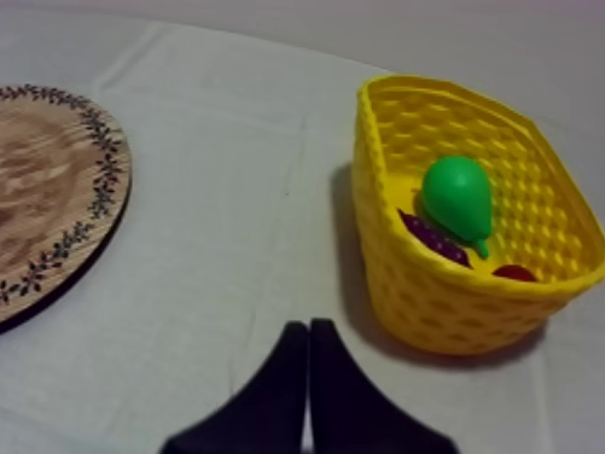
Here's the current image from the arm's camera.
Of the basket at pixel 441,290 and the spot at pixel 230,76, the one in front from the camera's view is the basket at pixel 441,290.
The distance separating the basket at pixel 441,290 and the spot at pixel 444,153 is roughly 8.0 inches.
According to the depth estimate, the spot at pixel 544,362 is 12.7 inches from the camera.
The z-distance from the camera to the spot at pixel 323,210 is 15.4 inches.
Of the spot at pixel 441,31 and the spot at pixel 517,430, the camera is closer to the spot at pixel 517,430.
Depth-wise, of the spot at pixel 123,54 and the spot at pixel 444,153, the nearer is the spot at pixel 444,153.
